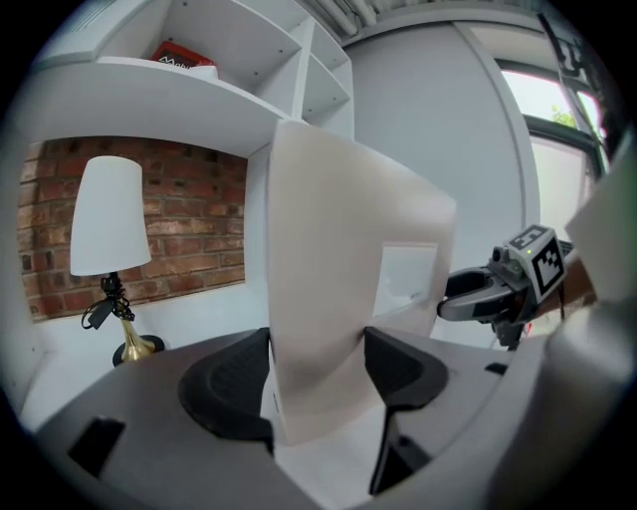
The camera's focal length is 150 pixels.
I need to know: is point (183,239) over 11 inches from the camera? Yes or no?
yes
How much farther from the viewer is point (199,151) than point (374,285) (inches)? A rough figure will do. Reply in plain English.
10 inches farther.
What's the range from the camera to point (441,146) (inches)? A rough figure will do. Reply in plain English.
The camera is 21 inches from point (441,146).
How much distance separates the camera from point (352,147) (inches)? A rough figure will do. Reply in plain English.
Depth: 3 inches.
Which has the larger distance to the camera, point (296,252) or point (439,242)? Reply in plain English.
Point (439,242), it's more distant.
